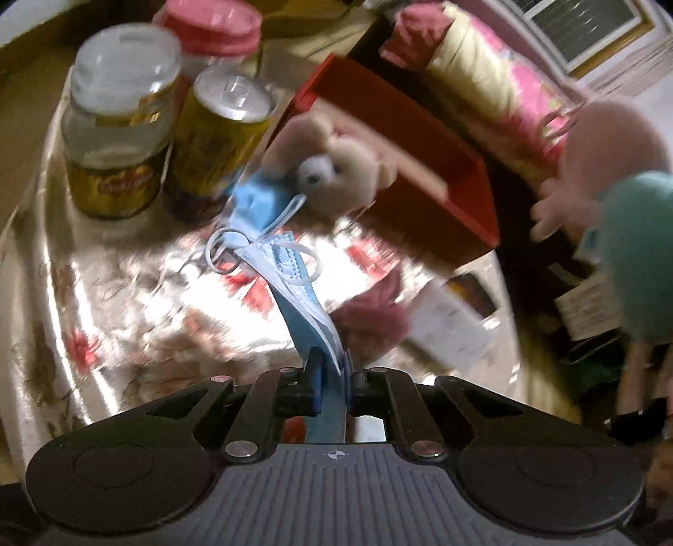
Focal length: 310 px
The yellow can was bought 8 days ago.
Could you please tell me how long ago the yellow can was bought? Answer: The yellow can was bought 8 days ago.
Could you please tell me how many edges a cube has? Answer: Twelve edges
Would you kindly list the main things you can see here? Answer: I can see a teddy bear, blue face masks, a red box, a yellow can, a jar, a pink-lidded container and a shiny floral table covering, with a gripper in front.
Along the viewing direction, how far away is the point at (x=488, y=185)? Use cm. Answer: 41.5
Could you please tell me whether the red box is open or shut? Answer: Open
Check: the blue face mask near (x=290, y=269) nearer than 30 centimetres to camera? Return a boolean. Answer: True
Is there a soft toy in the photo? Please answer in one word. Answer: Yes
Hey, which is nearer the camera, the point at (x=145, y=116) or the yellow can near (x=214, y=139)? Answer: point at (x=145, y=116)
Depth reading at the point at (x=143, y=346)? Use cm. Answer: 18.1
